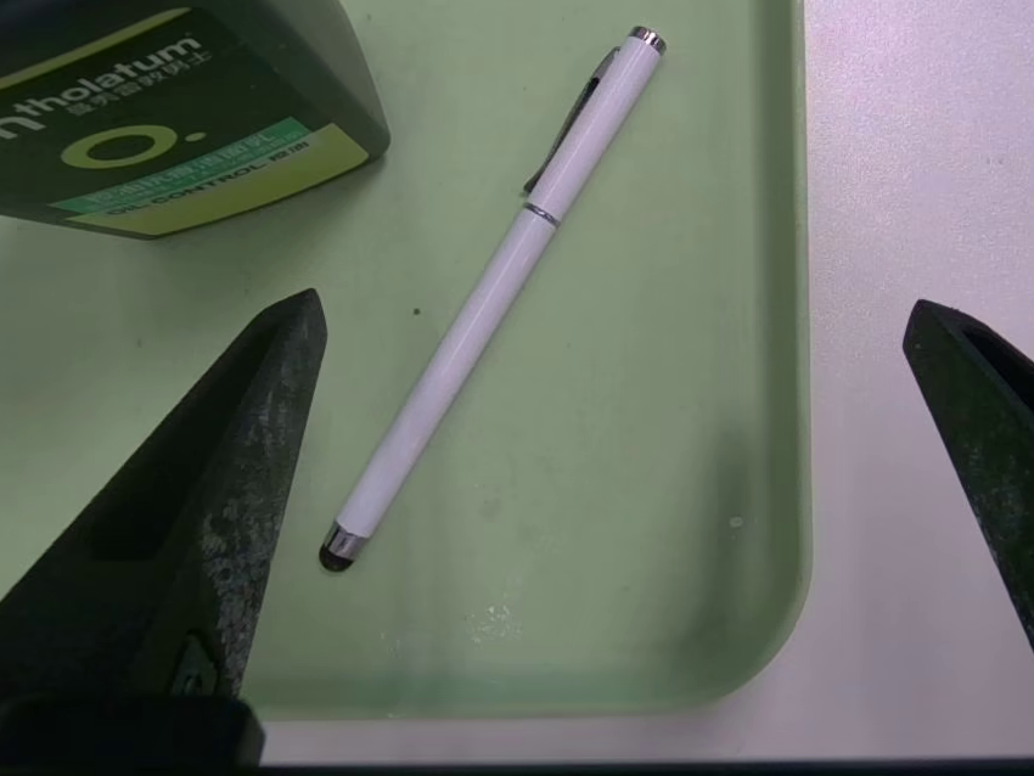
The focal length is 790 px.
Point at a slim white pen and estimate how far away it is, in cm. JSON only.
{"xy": [613, 90], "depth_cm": 17.3}
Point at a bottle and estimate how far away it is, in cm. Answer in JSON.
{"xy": [72, 62], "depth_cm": 8.9}
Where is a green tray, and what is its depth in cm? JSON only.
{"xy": [575, 583], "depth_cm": 18.2}
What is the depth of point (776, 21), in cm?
17.9
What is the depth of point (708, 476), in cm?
18.1
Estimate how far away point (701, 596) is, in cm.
18.1
